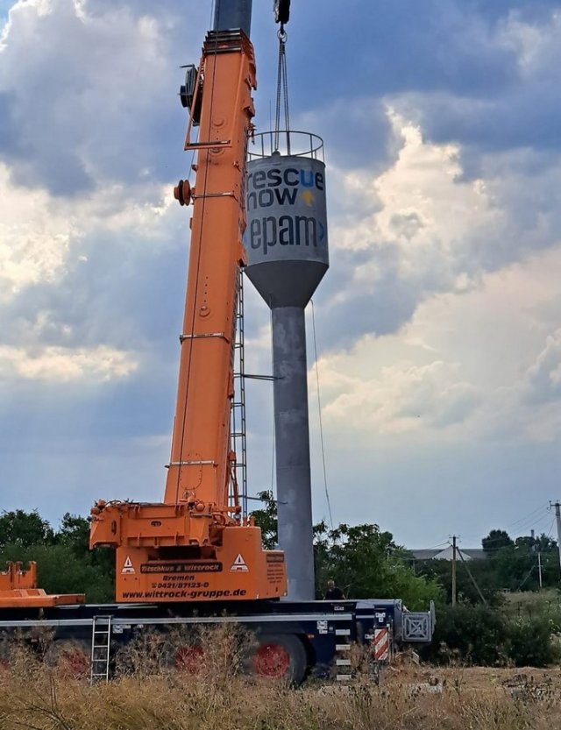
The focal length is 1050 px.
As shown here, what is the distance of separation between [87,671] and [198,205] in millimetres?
8302

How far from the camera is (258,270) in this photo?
3066 cm

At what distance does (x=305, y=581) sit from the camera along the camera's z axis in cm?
3034

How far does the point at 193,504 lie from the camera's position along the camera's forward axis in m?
17.0

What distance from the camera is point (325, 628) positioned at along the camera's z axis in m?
18.0

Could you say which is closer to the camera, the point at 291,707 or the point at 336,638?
the point at 291,707

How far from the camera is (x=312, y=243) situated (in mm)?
30625

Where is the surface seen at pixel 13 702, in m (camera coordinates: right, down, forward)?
(-2.76, 3.49, 10.88)

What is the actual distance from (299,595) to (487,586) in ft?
131

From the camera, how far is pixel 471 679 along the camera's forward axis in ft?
56.5

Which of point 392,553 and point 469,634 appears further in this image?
point 392,553

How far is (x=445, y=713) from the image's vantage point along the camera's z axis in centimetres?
1027

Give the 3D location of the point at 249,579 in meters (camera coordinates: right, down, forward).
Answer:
(-0.53, 3.66, 17.95)

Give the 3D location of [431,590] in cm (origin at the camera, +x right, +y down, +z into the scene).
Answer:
(593, 884, 4128)

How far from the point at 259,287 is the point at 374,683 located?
2073 centimetres

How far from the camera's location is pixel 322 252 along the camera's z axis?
3084cm

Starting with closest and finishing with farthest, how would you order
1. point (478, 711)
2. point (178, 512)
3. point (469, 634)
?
point (478, 711), point (178, 512), point (469, 634)

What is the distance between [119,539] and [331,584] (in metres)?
7.09

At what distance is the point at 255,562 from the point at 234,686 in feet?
22.4

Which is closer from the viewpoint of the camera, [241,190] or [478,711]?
[478,711]

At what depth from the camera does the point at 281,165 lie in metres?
31.0

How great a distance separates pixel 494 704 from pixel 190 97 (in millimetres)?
13444

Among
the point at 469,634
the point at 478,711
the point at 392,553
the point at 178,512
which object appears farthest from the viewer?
the point at 392,553
